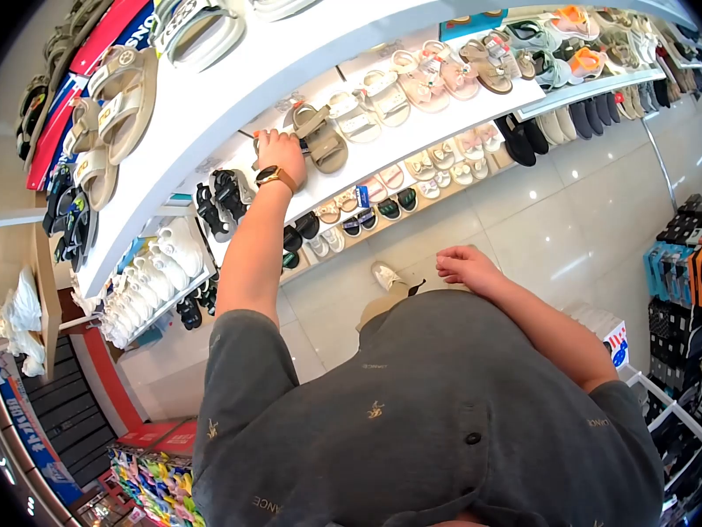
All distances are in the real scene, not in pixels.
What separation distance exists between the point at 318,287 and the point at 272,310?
125.2cm

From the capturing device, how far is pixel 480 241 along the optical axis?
140.3 cm

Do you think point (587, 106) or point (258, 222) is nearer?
point (258, 222)

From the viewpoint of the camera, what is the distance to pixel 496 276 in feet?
1.28

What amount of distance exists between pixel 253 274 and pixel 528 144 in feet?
3.81

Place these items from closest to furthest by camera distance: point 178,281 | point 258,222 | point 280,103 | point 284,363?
point 284,363 < point 258,222 < point 280,103 < point 178,281

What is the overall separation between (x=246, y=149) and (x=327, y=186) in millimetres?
301

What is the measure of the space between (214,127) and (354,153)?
41.5 cm

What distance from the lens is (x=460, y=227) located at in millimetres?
1386

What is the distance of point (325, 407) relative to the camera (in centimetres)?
22.2

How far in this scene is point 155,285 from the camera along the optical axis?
2.326 feet

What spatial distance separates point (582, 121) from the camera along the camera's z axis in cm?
79.0

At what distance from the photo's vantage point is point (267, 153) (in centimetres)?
48.2

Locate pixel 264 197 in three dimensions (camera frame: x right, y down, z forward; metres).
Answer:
(-0.141, -0.107, 0.412)

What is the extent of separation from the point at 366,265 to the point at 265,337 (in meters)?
1.24

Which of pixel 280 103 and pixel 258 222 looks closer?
pixel 258 222

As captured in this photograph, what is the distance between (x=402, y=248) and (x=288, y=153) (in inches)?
42.14

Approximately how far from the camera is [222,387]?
0.733 feet

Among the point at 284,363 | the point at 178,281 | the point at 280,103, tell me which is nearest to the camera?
the point at 284,363

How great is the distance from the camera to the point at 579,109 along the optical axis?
30.32 inches

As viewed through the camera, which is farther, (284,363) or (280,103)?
(280,103)

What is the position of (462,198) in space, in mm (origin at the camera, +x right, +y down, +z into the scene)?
(597, -352, 1331)

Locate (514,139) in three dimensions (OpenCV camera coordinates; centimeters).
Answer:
(68.6, -53.4, 90.4)
